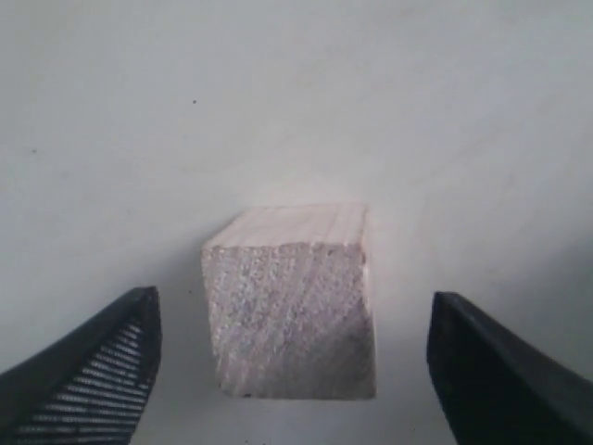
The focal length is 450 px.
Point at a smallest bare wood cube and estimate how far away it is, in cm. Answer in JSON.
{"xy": [284, 269], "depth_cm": 13.2}
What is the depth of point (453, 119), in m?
0.16
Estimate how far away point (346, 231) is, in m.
0.14
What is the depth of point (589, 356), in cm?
17.0
